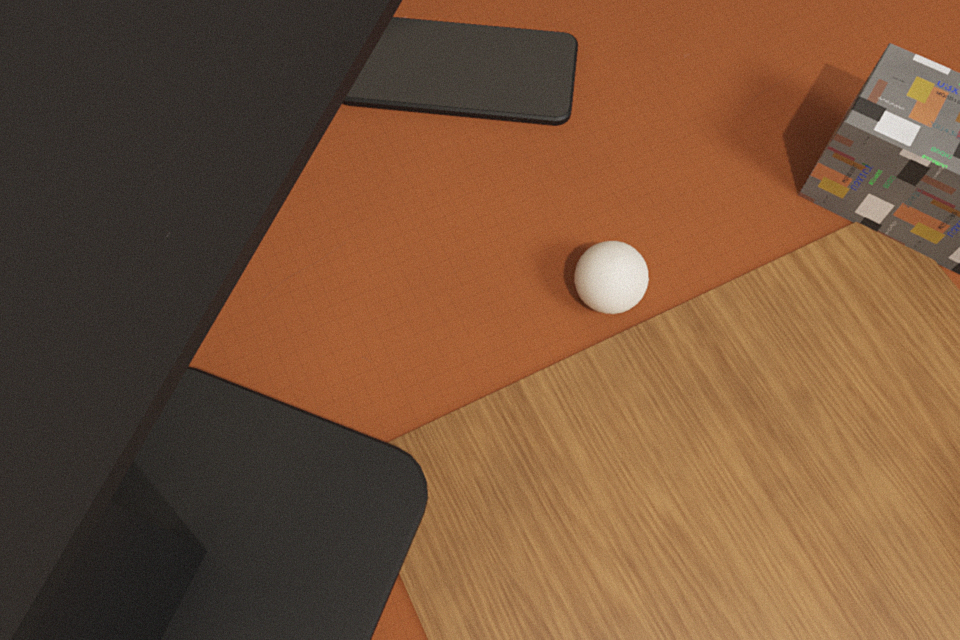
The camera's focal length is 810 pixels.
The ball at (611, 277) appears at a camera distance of 0.431m.
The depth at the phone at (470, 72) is 0.528m.
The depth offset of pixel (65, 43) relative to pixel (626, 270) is -0.244m.
